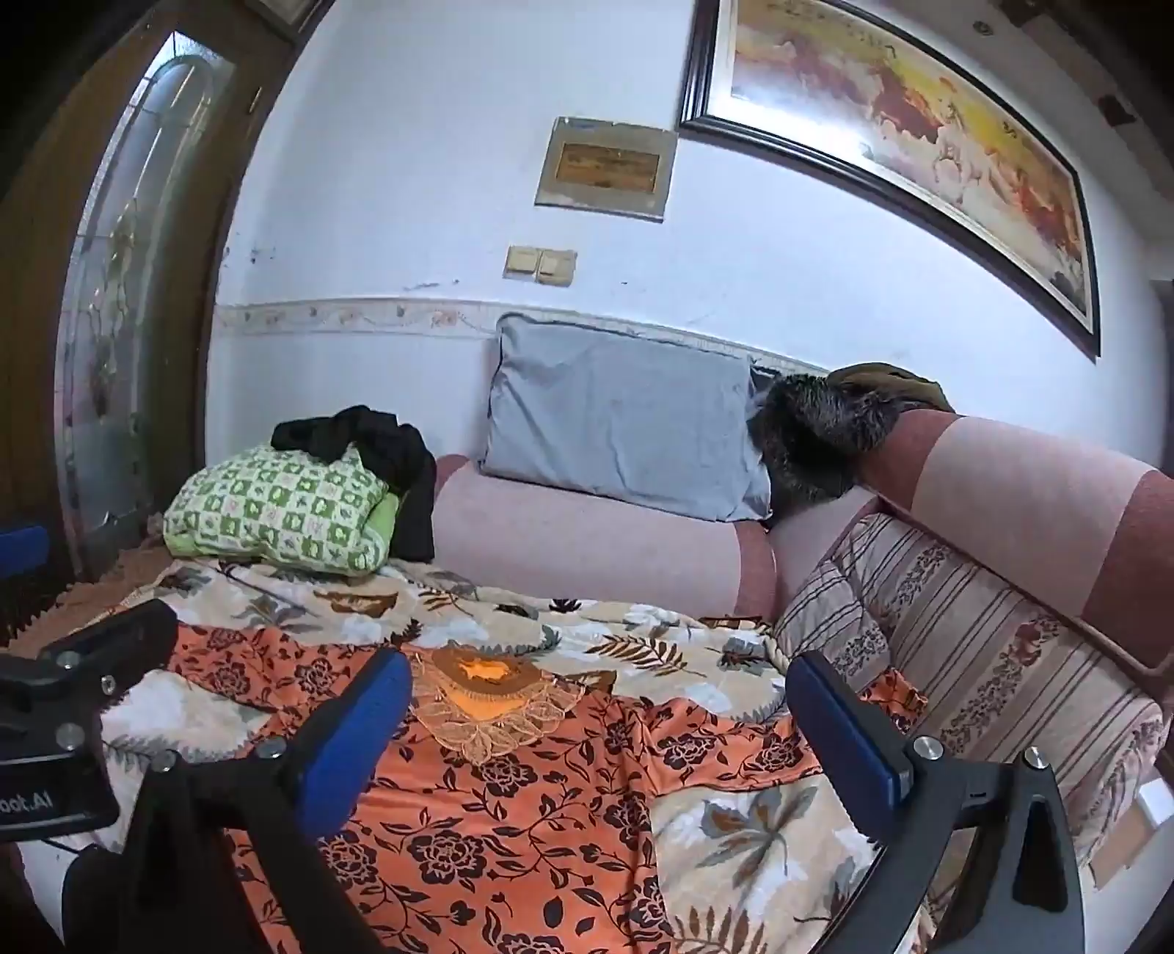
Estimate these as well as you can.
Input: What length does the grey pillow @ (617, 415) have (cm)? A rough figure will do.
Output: 59cm.
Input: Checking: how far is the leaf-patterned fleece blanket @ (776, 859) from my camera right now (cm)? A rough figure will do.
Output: 34cm.
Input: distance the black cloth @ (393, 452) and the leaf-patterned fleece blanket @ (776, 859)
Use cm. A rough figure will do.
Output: 94cm.
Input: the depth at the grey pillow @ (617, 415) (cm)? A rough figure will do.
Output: 95cm.
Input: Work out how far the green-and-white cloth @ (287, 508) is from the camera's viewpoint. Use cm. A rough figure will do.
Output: 68cm.
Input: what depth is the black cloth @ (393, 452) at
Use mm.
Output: 865mm.
